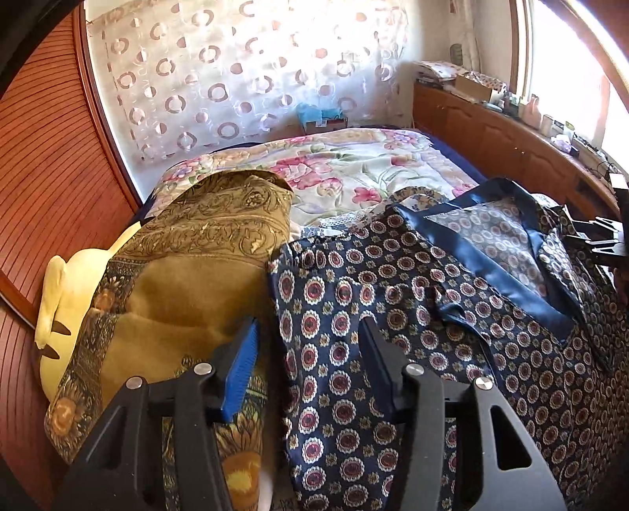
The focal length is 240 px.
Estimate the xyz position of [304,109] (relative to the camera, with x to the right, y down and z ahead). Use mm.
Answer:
(-40, -1109, 1491)

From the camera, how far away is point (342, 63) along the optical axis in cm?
128.5

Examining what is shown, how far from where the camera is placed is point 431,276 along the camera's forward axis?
7.18 inches

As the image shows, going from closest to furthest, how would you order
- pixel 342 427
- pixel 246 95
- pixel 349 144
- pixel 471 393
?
pixel 471 393 → pixel 342 427 → pixel 349 144 → pixel 246 95

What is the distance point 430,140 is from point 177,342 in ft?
4.65

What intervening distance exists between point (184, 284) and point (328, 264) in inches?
3.81

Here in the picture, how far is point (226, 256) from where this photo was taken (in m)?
0.13

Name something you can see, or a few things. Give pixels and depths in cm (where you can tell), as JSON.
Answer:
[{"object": "wooden wardrobe", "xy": [43, 157]}, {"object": "yellow plush toy", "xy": [67, 299]}, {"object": "plain blue satin neck band", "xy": [488, 260]}, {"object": "olive-gold paisley cloth", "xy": [189, 275], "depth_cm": 12.5}]

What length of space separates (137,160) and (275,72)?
1.22 m

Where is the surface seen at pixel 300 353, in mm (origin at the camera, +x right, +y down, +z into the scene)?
(-5, 45, 117)

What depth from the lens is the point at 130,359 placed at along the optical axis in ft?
0.34

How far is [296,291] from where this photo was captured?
130 millimetres

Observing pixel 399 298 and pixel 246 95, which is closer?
pixel 399 298

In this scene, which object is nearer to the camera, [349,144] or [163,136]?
[349,144]

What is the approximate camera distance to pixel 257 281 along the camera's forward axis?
12.3 centimetres

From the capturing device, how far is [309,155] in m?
0.94

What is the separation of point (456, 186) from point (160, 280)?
95.1 centimetres

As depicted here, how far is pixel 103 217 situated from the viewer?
1.935 feet
